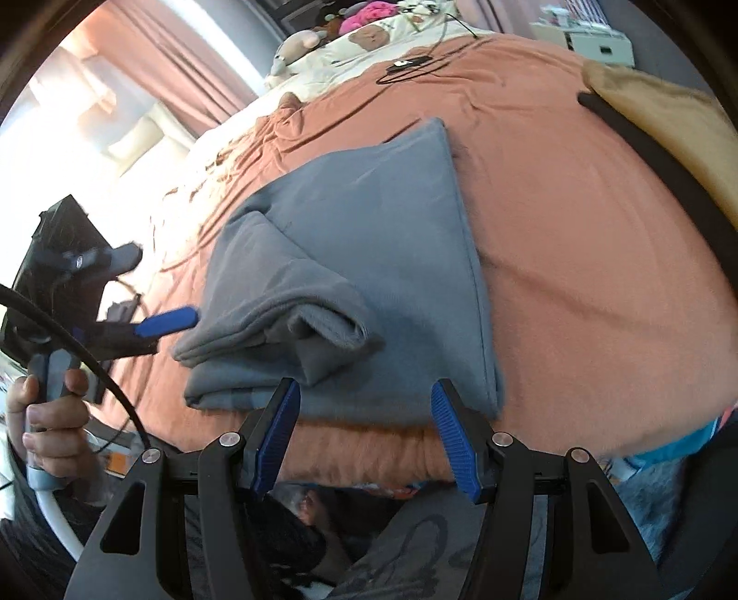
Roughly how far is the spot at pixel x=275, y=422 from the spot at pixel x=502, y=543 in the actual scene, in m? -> Roughly 0.068m
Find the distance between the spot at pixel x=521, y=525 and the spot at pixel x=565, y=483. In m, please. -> Roughly 0.022m
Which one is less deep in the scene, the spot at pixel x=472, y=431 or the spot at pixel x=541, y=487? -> The spot at pixel x=541, y=487
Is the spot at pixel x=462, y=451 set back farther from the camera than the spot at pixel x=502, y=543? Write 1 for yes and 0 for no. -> 1
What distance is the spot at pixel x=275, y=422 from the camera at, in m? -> Roughly 0.079m
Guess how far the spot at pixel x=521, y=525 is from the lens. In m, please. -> Roughly 0.040m
